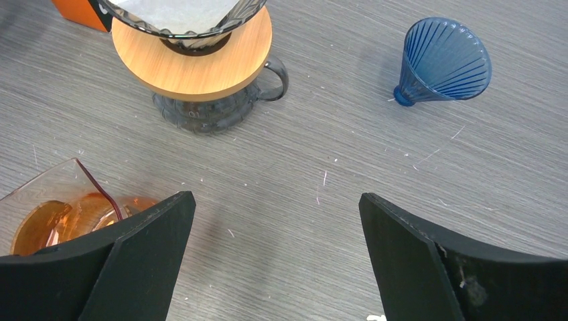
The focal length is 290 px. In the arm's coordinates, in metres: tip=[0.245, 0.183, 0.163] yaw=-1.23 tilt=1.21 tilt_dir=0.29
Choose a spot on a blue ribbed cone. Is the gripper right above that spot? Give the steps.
Blue ribbed cone: pixel (446, 63)
Where the gripper would land: (258, 230)
Error right in the picture ≈ 0.198 m
Error up in the picture ≈ 0.174 m
Picture right, in the arm's axes = (cos(yaw), sin(yaw)) = (cos(-1.23), sin(-1.23)) = (0.334, -0.942)
Picture up, in the arm's axes = (-sin(yaw), cos(yaw)) = (0.942, 0.334)
Move = error right · picture right + error up · picture up = 0.198 · (0.334, -0.942) + 0.174 · (0.942, 0.334) = (0.230, -0.128) m
Goal = tip + move = (0.245, 0.183) + (0.230, -0.128) = (0.475, 0.055) m
Distance to move = √(0.230² + (-0.128)²) = 0.263 m
Lined up (within 0.02 m)? 0.263 ≥ 0.02, so no
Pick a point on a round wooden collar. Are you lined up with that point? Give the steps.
Round wooden collar: pixel (188, 78)
Where the gripper would land: (258, 230)
Error right in the picture ≈ -0.059 m
Error up in the picture ≈ 0.095 m
Picture right, in the arm's axes = (cos(yaw), sin(yaw)) = (cos(-1.23), sin(-1.23)) = (0.334, -0.942)
Picture up, in the arm's axes = (-sin(yaw), cos(yaw)) = (0.942, 0.334)
Move = error right · picture right + error up · picture up = -0.059 · (0.334, -0.942) + 0.095 · (0.942, 0.334) = (0.070, 0.087) m
Goal = tip + move = (0.245, 0.183) + (0.070, 0.087) = (0.315, 0.270) m
Distance to move = √(0.070² + 0.087²) = 0.112 m
Lined up (within 0.02 m)? 0.112 ≥ 0.02, so no
